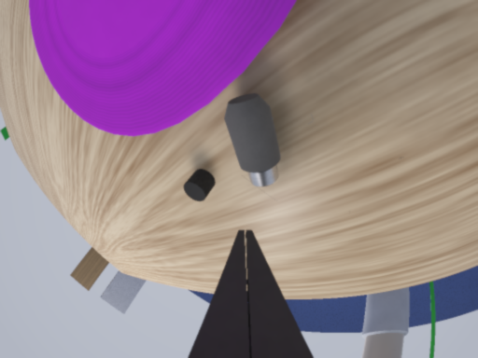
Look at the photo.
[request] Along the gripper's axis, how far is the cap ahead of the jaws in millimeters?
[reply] 19 millimetres.
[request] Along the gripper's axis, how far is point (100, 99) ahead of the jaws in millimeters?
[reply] 44 millimetres.
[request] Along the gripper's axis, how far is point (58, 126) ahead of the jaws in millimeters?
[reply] 127 millimetres.
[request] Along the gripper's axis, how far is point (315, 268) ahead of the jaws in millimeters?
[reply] 8 millimetres.
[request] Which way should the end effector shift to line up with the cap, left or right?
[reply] Left.
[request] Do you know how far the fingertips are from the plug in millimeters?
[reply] 69 millimetres.
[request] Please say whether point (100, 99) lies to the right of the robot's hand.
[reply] No.
